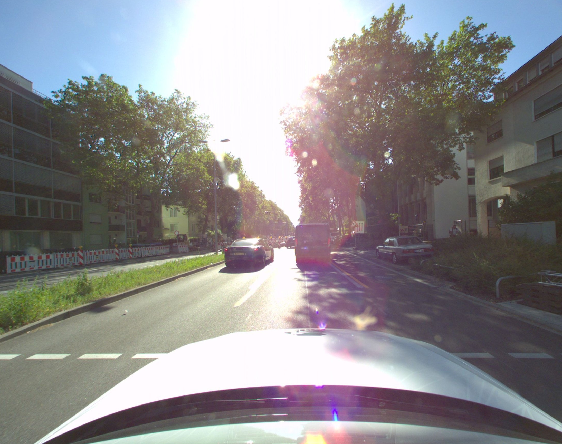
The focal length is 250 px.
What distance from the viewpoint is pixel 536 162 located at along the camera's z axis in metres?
15.2

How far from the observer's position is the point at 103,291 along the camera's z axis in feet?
22.4

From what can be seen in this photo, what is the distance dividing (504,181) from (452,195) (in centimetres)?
1251

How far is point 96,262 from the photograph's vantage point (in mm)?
20653

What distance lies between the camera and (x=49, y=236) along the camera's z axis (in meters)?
29.7

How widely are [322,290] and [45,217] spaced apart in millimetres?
34893

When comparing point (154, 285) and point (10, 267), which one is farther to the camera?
point (10, 267)

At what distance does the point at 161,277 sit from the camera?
9.19m

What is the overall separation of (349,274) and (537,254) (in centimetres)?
564

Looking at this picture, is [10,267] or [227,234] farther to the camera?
[227,234]

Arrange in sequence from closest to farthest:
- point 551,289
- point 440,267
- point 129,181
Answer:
point 551,289 → point 440,267 → point 129,181

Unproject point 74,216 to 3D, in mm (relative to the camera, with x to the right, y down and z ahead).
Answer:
(-25177, -604, 33052)

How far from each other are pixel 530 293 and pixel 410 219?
113 feet

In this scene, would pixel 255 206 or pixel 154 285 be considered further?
pixel 255 206

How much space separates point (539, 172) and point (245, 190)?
4289cm

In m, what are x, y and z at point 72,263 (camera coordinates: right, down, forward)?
(-14.51, 2.91, 18.72)

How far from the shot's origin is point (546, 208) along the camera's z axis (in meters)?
10.9

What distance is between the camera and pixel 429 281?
307 inches

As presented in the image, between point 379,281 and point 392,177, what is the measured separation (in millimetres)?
13487

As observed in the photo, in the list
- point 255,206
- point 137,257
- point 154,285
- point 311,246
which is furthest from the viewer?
point 255,206

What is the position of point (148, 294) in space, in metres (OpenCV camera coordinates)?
(-3.58, 1.97, 7.04)

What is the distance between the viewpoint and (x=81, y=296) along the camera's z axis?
6.21 meters

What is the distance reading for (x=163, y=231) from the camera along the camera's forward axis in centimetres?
6341
